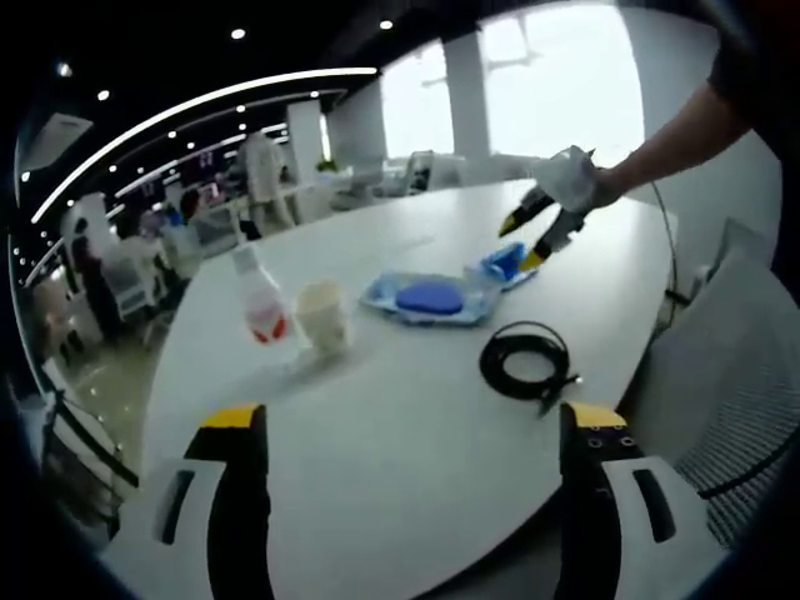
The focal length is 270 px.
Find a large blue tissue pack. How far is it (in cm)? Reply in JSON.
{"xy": [431, 298], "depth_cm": 42.3}
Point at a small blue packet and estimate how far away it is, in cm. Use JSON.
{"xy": [504, 263], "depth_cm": 47.0}
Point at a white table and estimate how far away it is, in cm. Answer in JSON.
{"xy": [375, 475], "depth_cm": 19.8}
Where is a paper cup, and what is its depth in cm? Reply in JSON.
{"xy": [321, 315], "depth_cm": 29.9}
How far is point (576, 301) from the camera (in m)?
0.391
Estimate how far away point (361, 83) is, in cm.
398.9
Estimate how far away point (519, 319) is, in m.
0.374
